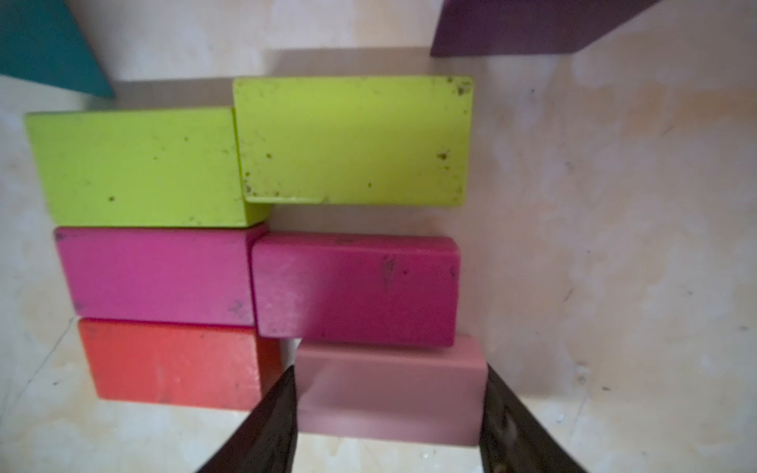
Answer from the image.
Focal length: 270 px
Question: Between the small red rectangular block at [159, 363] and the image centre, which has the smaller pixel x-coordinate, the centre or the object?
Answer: the object

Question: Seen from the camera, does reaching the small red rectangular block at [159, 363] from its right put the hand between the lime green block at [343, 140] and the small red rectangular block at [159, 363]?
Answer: yes

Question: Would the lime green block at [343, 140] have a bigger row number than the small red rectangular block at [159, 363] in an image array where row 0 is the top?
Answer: no

